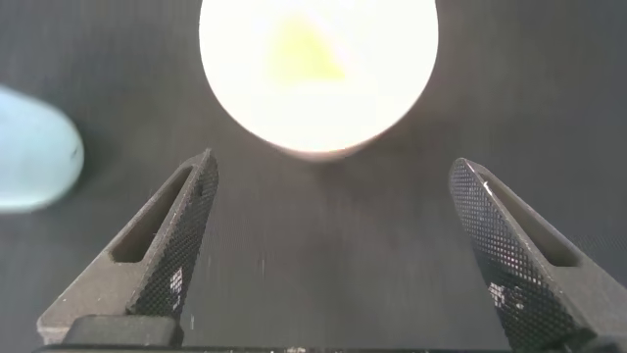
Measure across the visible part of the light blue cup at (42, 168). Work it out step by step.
Actual span ≈ 6.5 cm
Edges: (42, 102), (42, 207)
Apparent span = 207 − 102 = 105 px
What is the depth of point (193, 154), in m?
0.207
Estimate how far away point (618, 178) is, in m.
0.192
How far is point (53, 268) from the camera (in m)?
0.205
